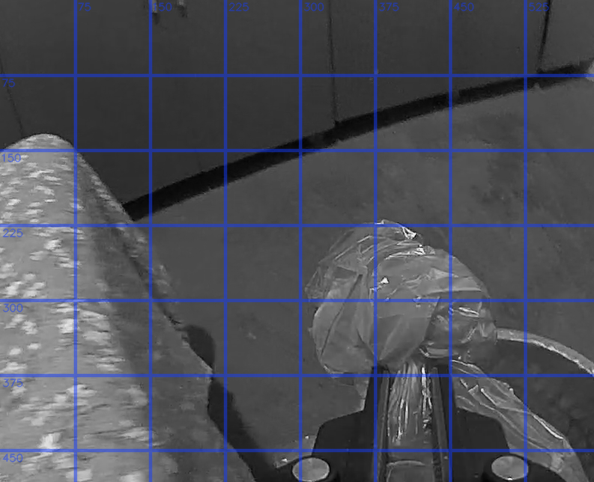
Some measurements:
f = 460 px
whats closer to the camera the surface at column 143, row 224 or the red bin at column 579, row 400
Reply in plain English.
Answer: Of the surface at column 143, row 224 and the red bin at column 579, row 400, the one in front from the camera's view is the red bin at column 579, row 400.
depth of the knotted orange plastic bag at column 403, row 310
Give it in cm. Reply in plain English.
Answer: The photo places the knotted orange plastic bag at column 403, row 310 at a depth of 11.1cm.
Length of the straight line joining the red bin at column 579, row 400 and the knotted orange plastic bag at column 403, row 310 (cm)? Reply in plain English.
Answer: In the real scene, the red bin at column 579, row 400 and the knotted orange plastic bag at column 403, row 310 are separated by 41.0cm, point to point.
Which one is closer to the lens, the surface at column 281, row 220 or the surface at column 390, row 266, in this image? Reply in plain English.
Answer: For the surface at column 281, row 220 versus the surface at column 390, row 266, closer to the camera is the surface at column 390, row 266.
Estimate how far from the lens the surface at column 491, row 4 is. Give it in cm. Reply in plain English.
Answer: From the viewpoint of this photo, the surface at column 491, row 4 is 114.8cm away.
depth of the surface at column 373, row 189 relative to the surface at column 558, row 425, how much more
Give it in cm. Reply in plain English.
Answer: Relative to the camera, the surface at column 373, row 189 is deeper than the surface at column 558, row 425 by 67.1cm.
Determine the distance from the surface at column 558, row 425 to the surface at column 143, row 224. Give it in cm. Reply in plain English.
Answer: The surface at column 558, row 425 and the surface at column 143, row 224 sit about 100.4cm from each other.
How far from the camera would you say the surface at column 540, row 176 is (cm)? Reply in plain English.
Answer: From the viewpoint of this photo, the surface at column 540, row 176 is 105.3cm away.
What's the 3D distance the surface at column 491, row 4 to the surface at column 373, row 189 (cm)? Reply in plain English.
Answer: The segment joining the surface at column 491, row 4 and the surface at column 373, row 189 has a length of 68.8cm.
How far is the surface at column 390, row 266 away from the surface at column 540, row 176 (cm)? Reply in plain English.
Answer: The 3D distance between the surface at column 390, row 266 and the surface at column 540, row 176 comes to 111.4cm.
